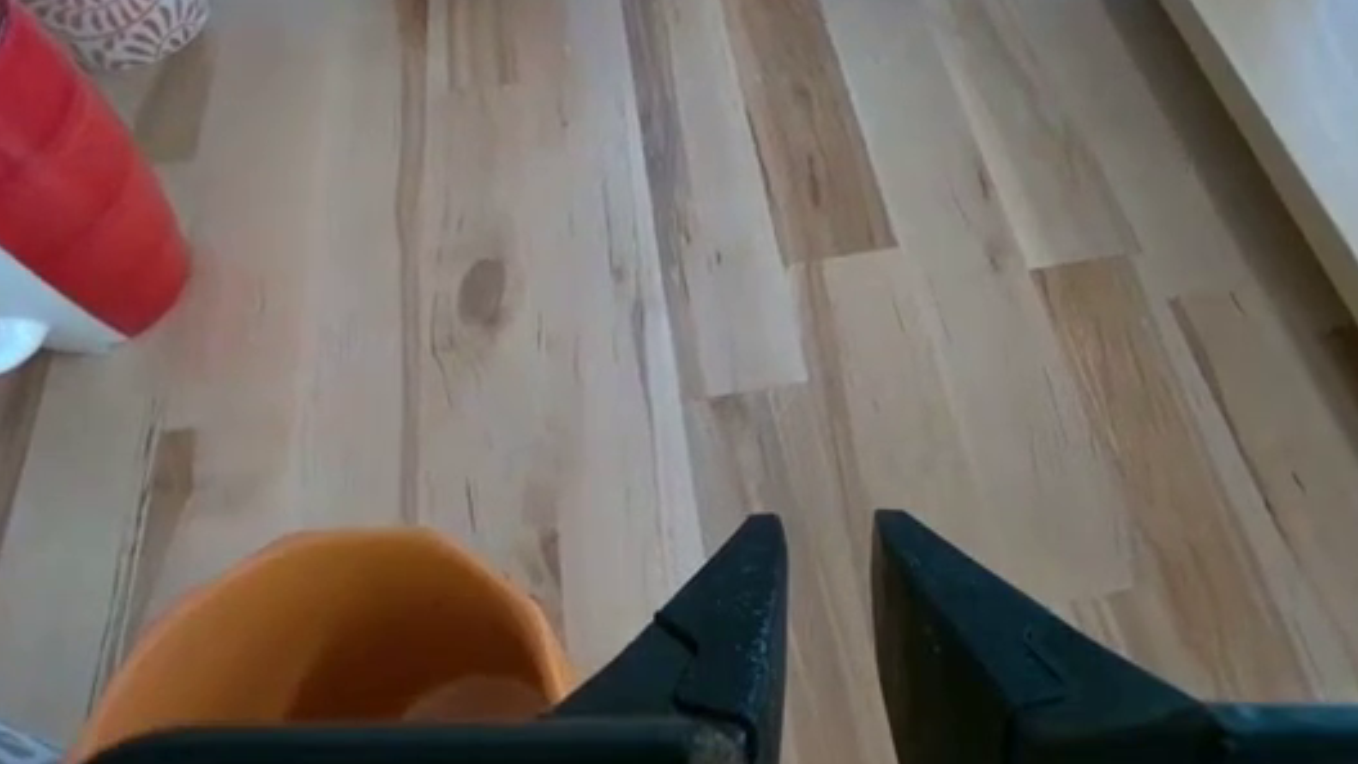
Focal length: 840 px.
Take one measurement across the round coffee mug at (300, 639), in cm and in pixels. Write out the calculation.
Actual span ≈ 7.6 cm
Endpoints: (127, 660), (538, 612)
Apparent span = sqrt((538 - 127)^2 + (660 - 612)^2) = 414 px
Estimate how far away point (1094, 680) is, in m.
0.064
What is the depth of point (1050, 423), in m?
0.275
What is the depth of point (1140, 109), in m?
0.339
